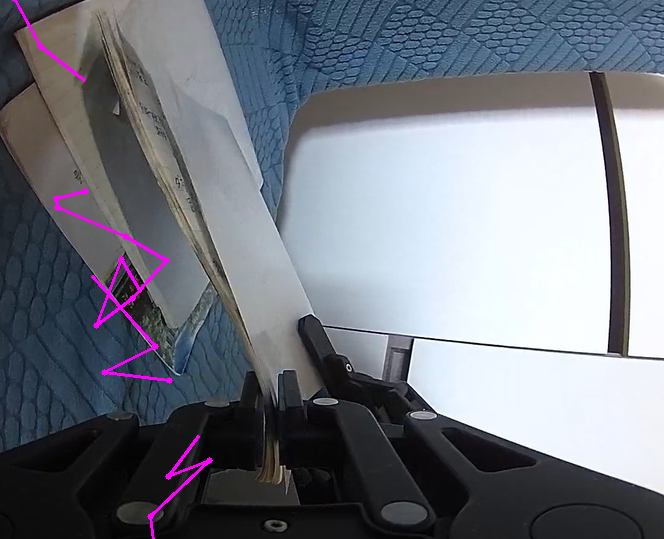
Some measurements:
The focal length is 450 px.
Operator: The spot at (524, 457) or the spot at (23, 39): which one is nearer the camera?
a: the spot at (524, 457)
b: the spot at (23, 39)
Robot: a
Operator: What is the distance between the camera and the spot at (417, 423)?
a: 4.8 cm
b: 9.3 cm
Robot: b
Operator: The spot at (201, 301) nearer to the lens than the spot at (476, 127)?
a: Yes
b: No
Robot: a
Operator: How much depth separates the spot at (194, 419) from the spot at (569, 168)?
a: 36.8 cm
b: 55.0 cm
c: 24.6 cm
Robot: a
